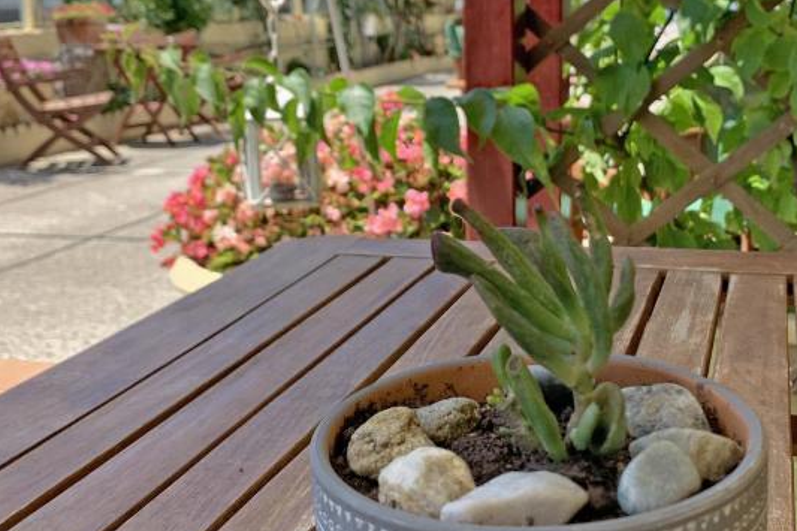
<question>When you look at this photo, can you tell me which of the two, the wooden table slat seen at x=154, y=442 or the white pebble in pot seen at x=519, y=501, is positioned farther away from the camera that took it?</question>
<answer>the wooden table slat</answer>
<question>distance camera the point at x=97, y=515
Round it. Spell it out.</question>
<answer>sixty-one centimetres</answer>
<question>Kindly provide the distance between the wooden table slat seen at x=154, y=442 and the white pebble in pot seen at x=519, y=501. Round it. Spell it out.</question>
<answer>thirty centimetres</answer>
